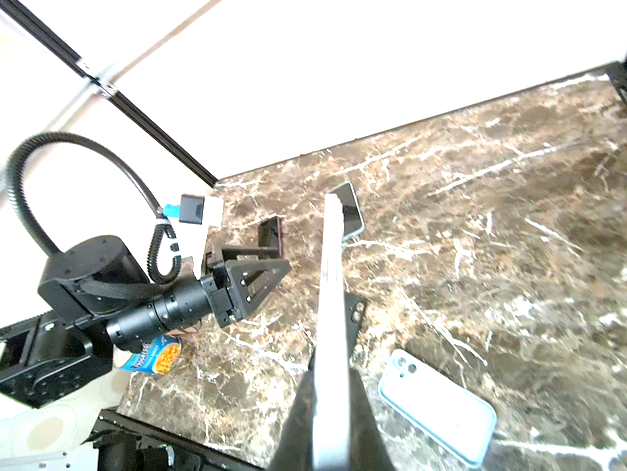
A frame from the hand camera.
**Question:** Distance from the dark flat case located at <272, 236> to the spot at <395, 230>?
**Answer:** 33.1cm

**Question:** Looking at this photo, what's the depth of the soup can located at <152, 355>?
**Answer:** 62.9cm

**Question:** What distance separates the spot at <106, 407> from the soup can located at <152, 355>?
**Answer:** 27.6cm

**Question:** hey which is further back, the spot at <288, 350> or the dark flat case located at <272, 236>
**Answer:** The dark flat case located at <272, 236>

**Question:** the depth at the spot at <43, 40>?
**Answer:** 69.3cm

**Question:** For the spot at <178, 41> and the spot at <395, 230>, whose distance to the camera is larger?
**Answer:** The spot at <178, 41>

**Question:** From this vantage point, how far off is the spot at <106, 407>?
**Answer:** 74.3cm

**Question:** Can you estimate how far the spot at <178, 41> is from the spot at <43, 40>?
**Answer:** 33.7cm

